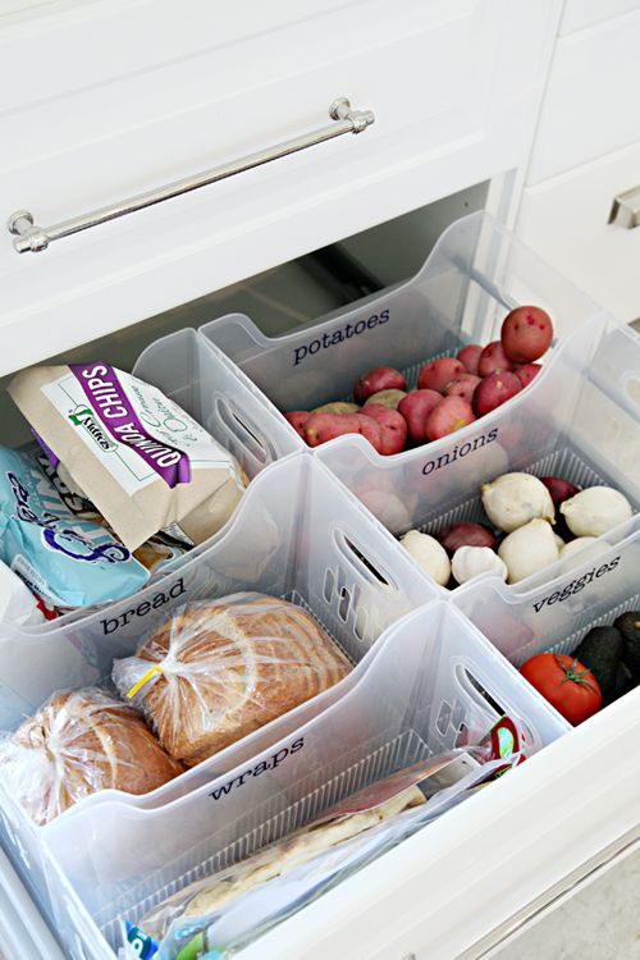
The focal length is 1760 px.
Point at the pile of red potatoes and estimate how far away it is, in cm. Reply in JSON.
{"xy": [435, 391], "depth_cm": 162.1}
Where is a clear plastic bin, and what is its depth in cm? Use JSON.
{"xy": [407, 320], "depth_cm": 167.4}
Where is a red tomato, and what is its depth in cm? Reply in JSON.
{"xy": [565, 685], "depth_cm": 139.0}
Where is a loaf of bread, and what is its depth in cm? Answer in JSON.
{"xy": [227, 671], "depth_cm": 135.4}
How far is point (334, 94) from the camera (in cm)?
139.2
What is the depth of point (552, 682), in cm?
139.4
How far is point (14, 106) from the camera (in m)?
1.23
